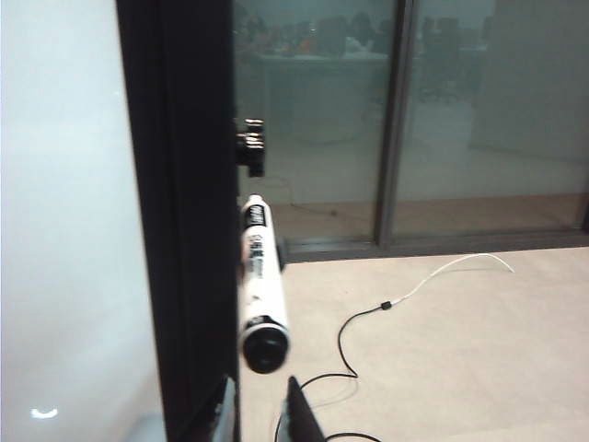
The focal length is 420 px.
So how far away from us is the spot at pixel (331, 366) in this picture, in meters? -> Somewhere near 1.370 meters.
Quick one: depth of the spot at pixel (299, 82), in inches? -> 64.5 inches, roughly.
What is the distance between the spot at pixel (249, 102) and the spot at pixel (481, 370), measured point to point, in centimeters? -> It comes to 126.4 centimeters.
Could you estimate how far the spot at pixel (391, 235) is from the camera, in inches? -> Roughly 77.9 inches from the viewpoint.
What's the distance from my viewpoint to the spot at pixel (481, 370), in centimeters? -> About 136.3 centimeters from the camera.
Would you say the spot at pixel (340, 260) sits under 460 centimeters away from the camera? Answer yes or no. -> Yes
